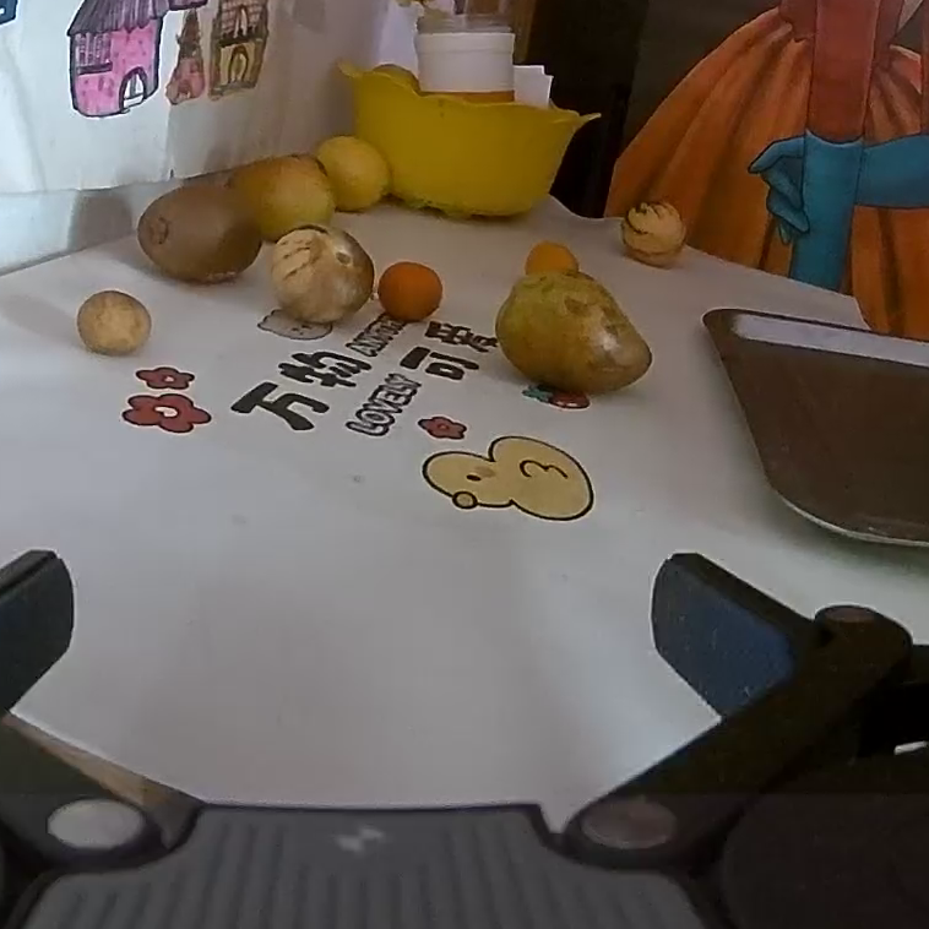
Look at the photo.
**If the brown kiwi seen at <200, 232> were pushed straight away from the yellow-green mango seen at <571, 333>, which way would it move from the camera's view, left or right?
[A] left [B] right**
A

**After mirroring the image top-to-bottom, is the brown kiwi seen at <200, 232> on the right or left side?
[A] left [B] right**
A

